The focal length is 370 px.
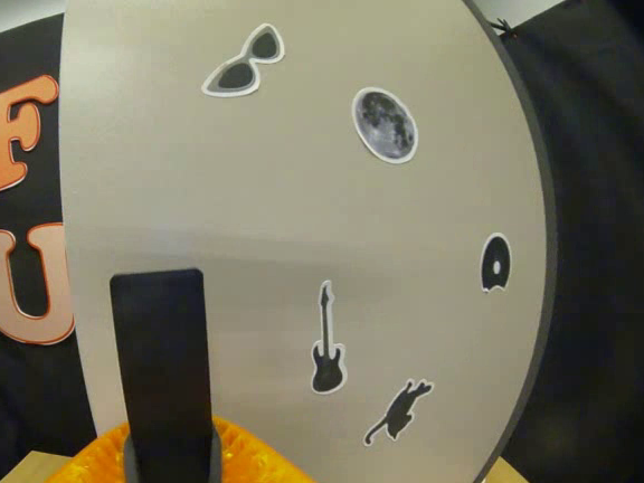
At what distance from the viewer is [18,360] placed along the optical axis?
501 millimetres

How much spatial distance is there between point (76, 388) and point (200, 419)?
2.187 feet

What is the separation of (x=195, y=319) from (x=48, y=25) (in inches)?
38.56

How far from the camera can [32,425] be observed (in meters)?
0.504

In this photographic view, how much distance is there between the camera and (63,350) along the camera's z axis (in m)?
0.532

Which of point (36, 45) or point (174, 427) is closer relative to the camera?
point (174, 427)

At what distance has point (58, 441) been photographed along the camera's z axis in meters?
0.525

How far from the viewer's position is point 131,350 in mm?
103

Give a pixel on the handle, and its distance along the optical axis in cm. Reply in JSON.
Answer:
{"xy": [160, 385], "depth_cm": 10.6}

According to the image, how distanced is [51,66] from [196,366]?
0.840 meters

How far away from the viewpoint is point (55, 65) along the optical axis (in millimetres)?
542

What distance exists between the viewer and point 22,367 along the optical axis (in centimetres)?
50.3

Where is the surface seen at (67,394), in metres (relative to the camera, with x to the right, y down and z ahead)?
(-0.491, 0.369, 0.534)

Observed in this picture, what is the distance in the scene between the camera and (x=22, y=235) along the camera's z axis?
503mm

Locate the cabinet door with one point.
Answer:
[236, 217]

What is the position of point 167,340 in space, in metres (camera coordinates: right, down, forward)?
(-0.051, 0.039, 0.109)

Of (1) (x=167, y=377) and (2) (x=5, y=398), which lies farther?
(2) (x=5, y=398)

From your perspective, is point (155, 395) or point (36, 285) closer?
point (155, 395)

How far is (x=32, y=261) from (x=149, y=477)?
2.083ft
